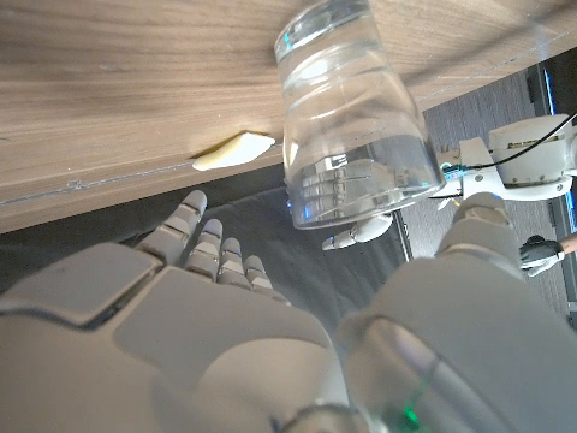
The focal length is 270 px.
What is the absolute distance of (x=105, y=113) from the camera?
17.2cm

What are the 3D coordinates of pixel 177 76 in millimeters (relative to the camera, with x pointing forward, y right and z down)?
(163, -70, -80)

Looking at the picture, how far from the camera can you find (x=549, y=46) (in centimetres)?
55.0

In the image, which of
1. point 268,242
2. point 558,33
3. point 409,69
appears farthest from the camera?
point 268,242

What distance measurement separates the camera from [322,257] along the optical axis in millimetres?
862

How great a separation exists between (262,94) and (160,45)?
12.6 centimetres

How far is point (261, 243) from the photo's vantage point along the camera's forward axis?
29.28 inches

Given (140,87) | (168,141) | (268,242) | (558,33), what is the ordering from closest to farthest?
(140,87) < (168,141) < (558,33) < (268,242)

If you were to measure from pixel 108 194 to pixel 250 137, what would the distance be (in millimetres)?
279

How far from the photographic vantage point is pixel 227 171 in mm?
649

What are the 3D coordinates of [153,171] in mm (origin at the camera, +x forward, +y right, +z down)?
(387, -205, -63)

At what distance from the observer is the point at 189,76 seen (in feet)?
0.551

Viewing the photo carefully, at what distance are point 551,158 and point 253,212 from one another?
57.1 centimetres

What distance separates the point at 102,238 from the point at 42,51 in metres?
0.521

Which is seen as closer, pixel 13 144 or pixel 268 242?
pixel 13 144

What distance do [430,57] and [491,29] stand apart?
56 mm

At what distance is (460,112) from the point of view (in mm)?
1896

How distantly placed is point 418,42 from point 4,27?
0.982 ft

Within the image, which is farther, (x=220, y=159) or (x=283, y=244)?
(x=283, y=244)

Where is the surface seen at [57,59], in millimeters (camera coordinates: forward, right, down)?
(112, -103, -64)

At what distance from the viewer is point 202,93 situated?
0.651 ft

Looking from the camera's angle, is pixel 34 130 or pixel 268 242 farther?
pixel 268 242

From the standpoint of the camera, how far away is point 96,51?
0.116m
